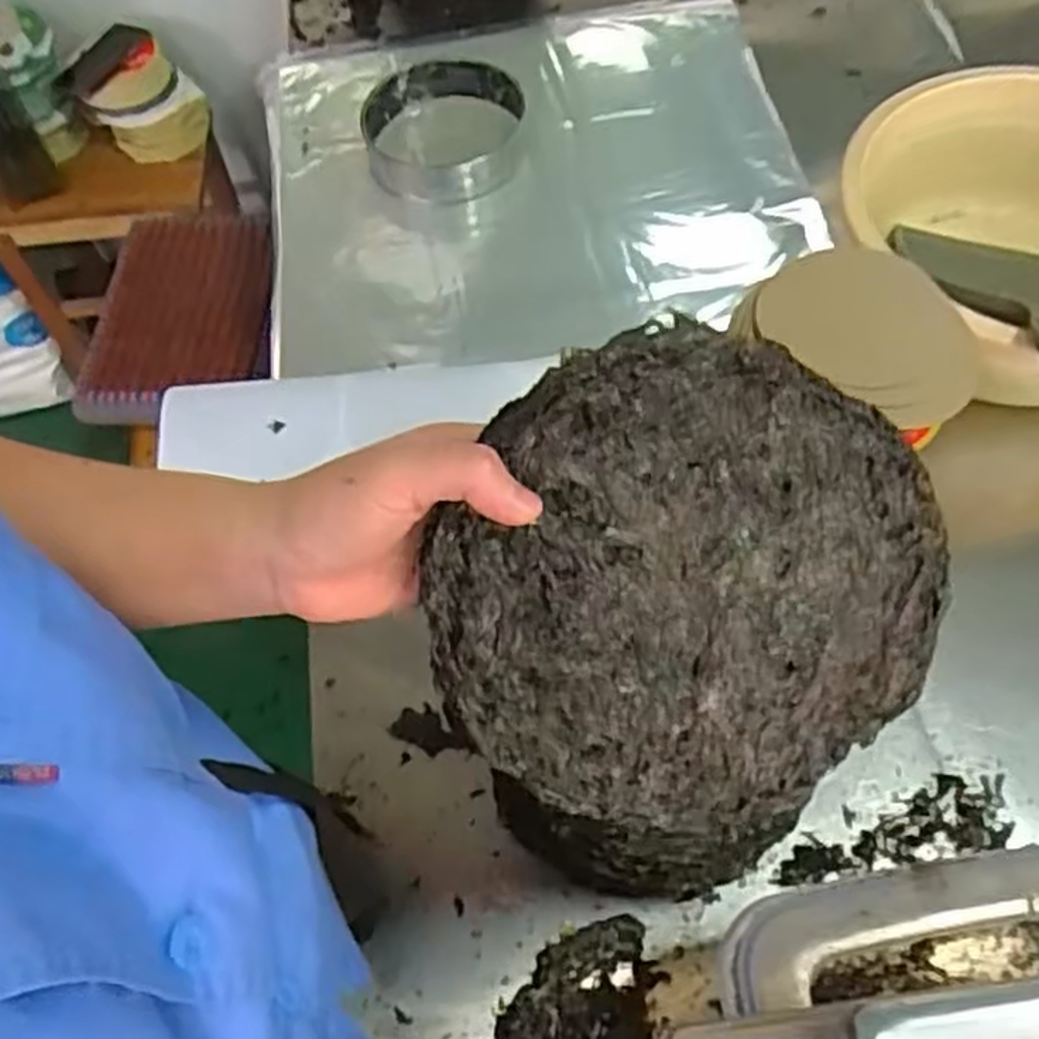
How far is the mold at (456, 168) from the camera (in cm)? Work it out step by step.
Edges: (359, 117), (522, 117)
True size: about 18.4 cm
Size in pixels = 522 - 359 = 163 px
Focal length: about 950 px
Depth = focal length * true size / size in pixels = 950 * 18.4 / 163 = 107.2 cm
